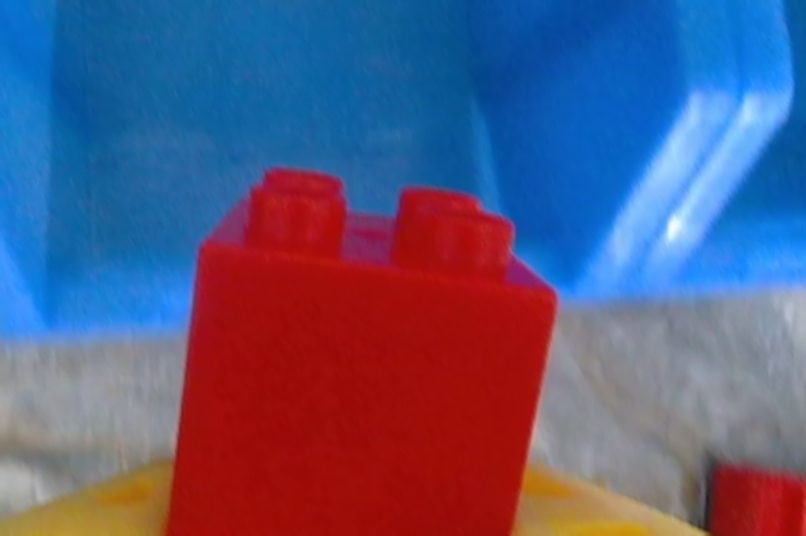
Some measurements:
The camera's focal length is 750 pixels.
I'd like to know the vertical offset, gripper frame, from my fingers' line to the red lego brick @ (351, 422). Up: 2.8 centimetres.
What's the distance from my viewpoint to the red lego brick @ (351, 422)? 6.5 centimetres.
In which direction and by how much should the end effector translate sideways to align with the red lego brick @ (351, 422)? Right: 0.2 centimetres.
